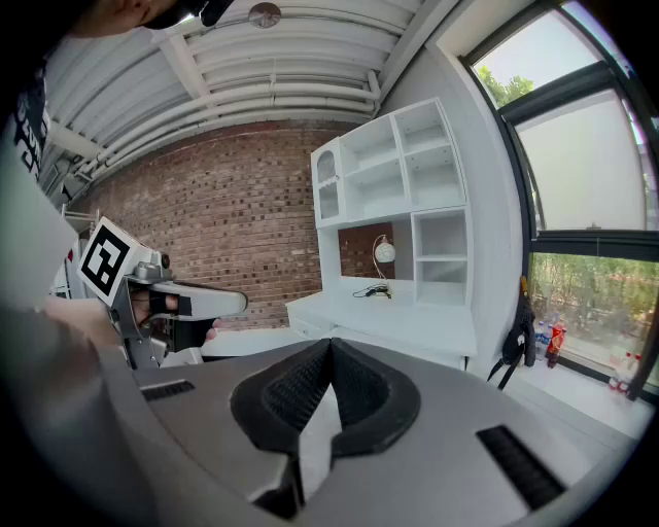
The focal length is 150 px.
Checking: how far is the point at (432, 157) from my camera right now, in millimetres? About 710 millimetres.
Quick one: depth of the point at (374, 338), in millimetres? Roughly 601 millimetres.
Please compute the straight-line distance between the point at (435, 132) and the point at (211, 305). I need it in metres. roughly 1.387 metres
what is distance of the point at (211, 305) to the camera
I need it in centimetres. About 13.9 centimetres.
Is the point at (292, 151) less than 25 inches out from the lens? no
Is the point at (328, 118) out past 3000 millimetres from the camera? no
